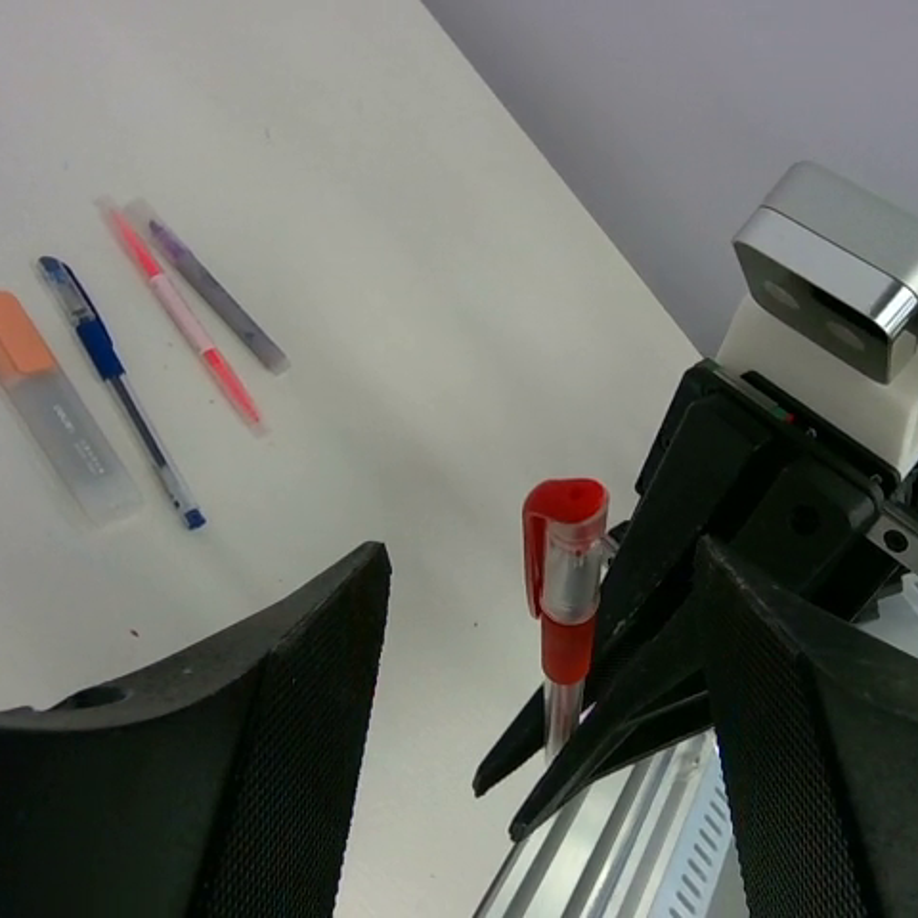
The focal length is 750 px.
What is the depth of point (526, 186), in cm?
68.1
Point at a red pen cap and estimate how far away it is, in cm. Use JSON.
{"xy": [565, 511], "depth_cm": 11.2}
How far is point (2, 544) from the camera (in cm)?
30.4
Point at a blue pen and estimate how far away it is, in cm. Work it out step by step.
Location: (81, 310)
Edges: (49, 257), (201, 525)
Span in the image = √((201 − 49)² + (525 − 257)²) = 308 px
Actual span ≈ 15.2 cm
Depth = focal length × actual span / span in the image = 750 × 15.2 / 308 = 37.0 cm
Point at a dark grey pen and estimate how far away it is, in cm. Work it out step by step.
Location: (192, 268)
Edges: (148, 222), (284, 370)
Span in the image = √((284 − 148)² + (370 − 222)²) = 201 px
Actual span ≈ 10.9 cm
Depth = focal length × actual span / span in the image = 750 × 10.9 / 201 = 40.7 cm
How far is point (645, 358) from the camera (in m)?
0.682
